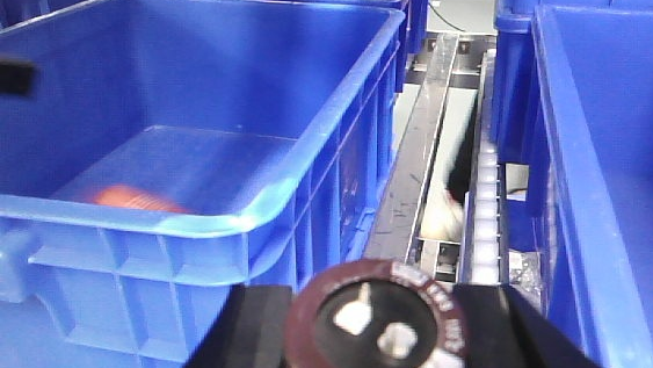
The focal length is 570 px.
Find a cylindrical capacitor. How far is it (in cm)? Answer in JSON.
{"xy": [375, 348], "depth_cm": 8.4}
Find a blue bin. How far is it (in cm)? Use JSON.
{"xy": [240, 110], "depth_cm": 65.9}
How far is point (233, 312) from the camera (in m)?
0.098
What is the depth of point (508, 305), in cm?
10.2
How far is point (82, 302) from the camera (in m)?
0.274
